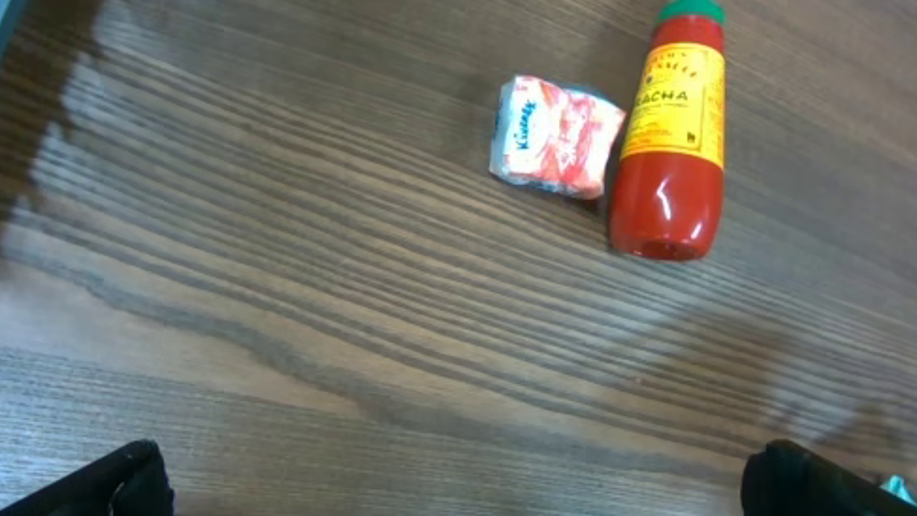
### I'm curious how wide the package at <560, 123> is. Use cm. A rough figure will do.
Somewhere near 7 centimetres.

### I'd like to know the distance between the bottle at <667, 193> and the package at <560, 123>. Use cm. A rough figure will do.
My estimate is 7 centimetres.

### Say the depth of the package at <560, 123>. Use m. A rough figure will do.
Its depth is about 0.34 metres.

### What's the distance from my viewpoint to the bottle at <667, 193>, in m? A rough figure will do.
About 0.33 metres.

